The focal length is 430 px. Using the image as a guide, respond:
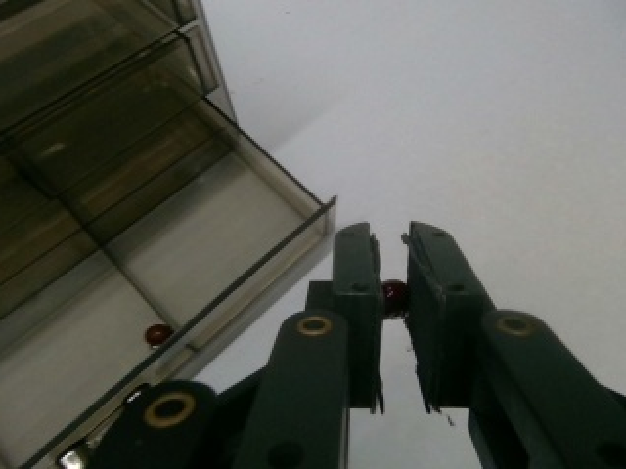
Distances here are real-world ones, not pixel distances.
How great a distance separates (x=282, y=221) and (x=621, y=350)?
0.157 meters

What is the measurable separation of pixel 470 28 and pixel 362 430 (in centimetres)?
23.6

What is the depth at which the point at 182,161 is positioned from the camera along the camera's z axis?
0.198 meters

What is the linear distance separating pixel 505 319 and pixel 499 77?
0.690 ft

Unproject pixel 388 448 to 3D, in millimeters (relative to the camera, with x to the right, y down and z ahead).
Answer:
(28, 81, 157)

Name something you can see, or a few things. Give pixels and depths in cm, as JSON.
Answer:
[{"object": "small red bead", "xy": [396, 292], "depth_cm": 9.5}]

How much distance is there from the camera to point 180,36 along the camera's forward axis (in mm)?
156

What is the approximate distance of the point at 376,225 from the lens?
19.8 centimetres

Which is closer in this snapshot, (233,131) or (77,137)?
(77,137)

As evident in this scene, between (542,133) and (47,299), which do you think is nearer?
(47,299)

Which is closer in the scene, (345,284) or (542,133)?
(345,284)

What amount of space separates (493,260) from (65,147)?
6.95 inches

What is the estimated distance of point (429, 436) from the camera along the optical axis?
0.520 ft

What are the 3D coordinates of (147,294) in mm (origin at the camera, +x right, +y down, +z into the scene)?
(-70, 25, 186)

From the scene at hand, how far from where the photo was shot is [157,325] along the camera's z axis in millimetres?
176

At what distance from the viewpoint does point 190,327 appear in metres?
0.148

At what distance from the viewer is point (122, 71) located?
0.150 meters

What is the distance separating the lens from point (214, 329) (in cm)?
17.2
